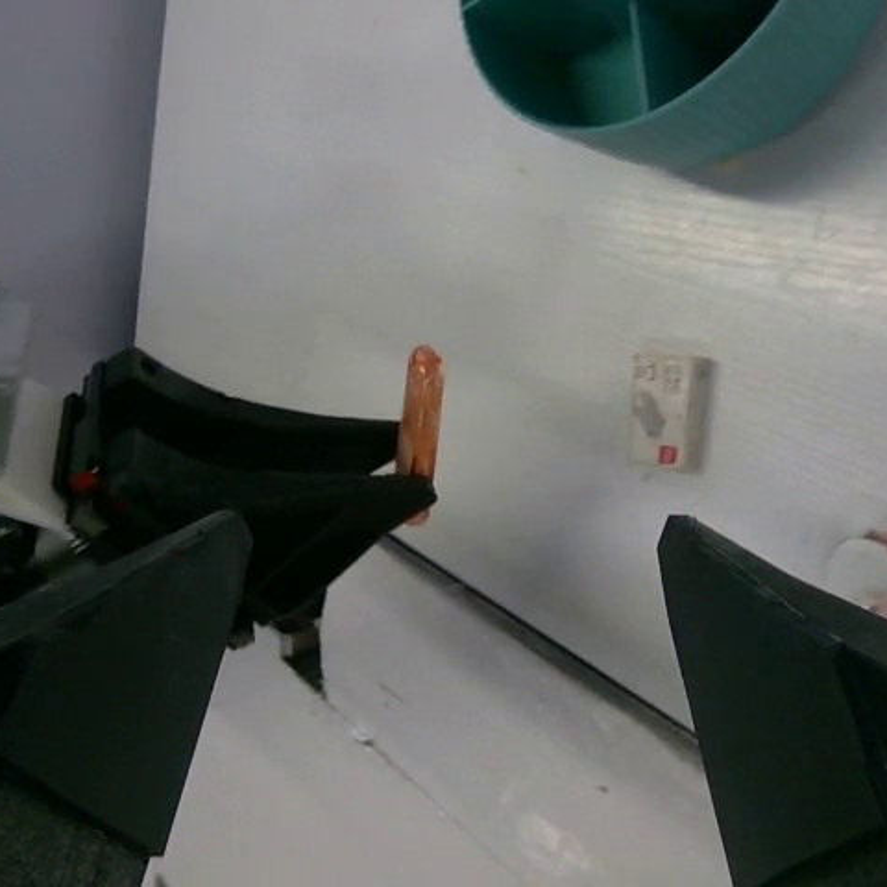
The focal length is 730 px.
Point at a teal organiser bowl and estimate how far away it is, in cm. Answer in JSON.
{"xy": [714, 102], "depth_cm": 24.2}
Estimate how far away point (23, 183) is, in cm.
63.2
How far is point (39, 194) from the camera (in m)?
0.643
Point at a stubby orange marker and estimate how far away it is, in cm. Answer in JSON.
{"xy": [427, 370], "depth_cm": 26.5}
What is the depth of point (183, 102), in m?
0.621
